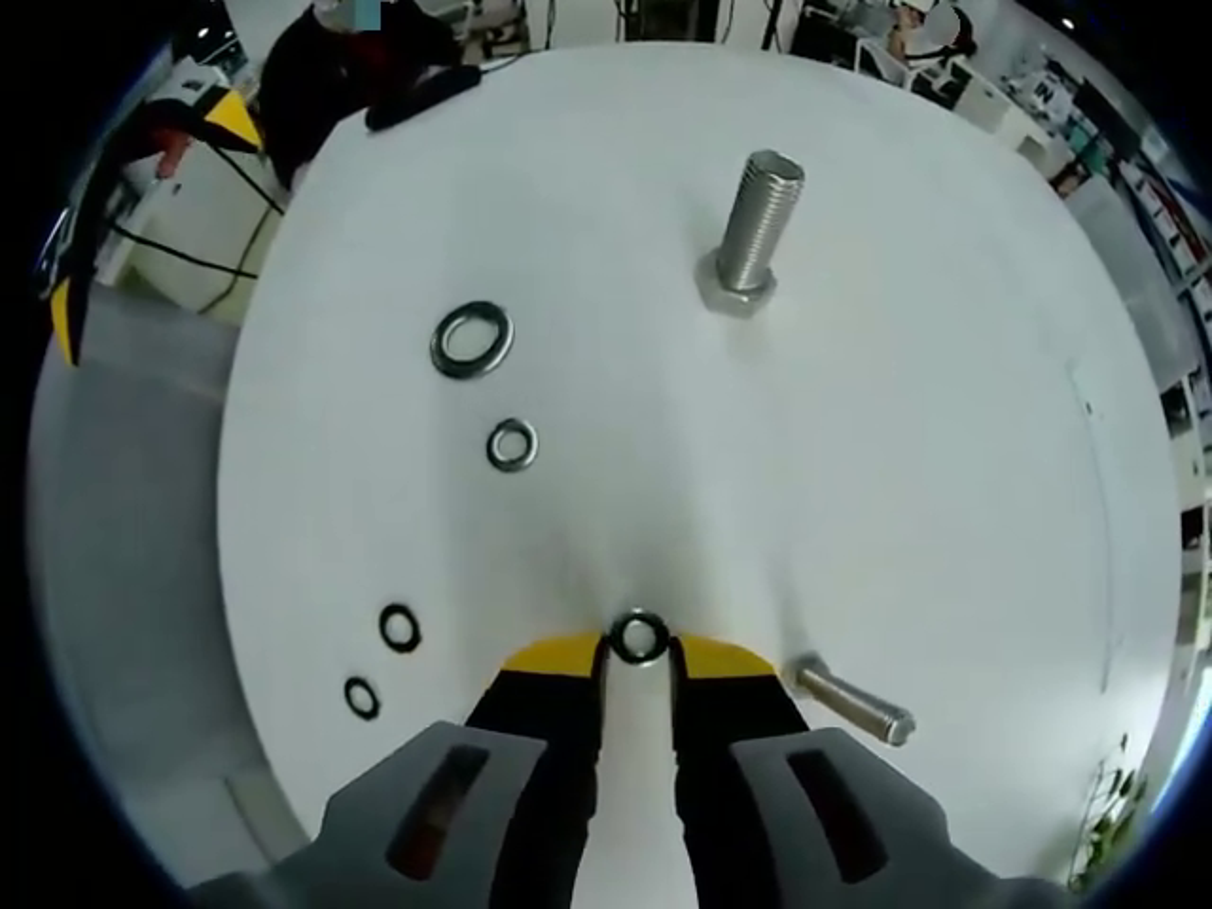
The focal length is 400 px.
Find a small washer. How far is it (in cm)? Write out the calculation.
Position in the image: (512, 445)
Edges: (513, 417), (513, 472)
Span in the image = 472 - 417 = 55 px
True span ≈ 2.0 cm
Distance = focal length · true span / span in the image = 400 · 2.0 / 55 = 14.5 cm
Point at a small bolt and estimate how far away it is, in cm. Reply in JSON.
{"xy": [855, 699], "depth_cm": 8.5}
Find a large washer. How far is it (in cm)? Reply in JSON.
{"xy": [468, 341], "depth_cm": 14.9}
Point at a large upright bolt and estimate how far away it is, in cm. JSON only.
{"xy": [754, 224], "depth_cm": 11.0}
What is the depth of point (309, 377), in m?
0.148
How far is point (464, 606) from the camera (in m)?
0.126
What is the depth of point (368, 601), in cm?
12.5
